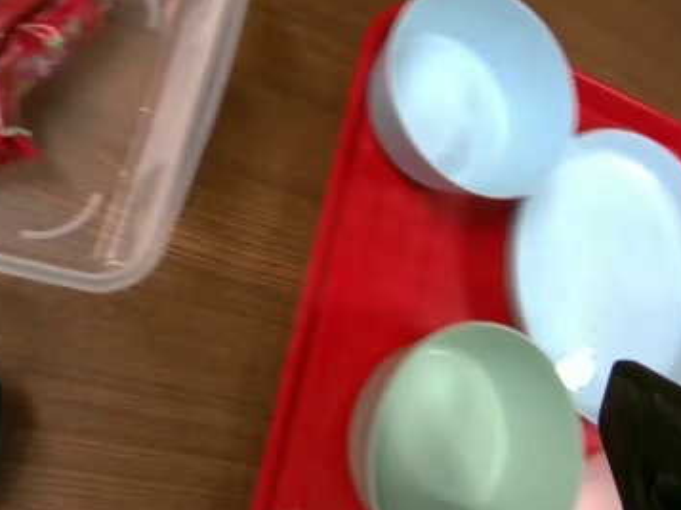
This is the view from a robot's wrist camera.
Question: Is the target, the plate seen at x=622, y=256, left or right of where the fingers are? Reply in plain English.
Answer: Right, as far as I can tell.

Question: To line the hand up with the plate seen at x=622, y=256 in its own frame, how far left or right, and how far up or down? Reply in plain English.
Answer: The gripper should go 203 millimeters right and 151 millimeters down.

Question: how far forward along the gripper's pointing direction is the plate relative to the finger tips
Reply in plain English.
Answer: Roughly 263 millimeters ahead of the tips.

